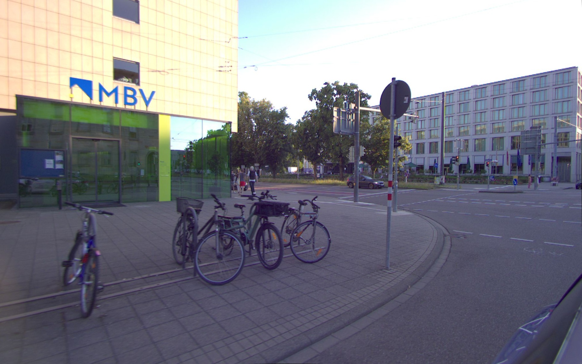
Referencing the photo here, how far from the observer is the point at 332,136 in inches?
1981

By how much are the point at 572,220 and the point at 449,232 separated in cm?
535

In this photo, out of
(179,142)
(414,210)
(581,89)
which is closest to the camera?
(414,210)

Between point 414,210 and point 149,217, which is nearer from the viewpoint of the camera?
point 149,217

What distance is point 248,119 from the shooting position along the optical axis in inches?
2731

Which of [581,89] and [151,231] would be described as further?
[581,89]

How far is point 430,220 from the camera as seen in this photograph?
10177 mm

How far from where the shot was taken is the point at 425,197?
19918 mm

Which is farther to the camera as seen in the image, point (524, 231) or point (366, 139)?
point (366, 139)

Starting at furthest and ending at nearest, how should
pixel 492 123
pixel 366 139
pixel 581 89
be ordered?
pixel 492 123, pixel 581 89, pixel 366 139

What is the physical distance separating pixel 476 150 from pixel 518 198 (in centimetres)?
6677

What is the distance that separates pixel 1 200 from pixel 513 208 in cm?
2245

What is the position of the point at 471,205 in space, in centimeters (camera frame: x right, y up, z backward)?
(932, -130, -1519)

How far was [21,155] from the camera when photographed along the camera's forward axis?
1029 cm

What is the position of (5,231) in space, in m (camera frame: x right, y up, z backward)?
(-6.13, -1.10, -6.54)

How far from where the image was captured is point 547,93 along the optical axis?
212 feet

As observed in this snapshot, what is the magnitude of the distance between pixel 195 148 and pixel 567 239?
58.0 feet

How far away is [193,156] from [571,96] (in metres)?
78.3

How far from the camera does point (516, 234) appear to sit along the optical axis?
7.65 meters

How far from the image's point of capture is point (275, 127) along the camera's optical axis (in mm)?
64159

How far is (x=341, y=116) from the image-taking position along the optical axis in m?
17.3

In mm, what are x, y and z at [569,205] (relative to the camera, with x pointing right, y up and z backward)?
(13316, -1211, -14212)

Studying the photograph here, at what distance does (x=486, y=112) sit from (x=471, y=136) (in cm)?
626
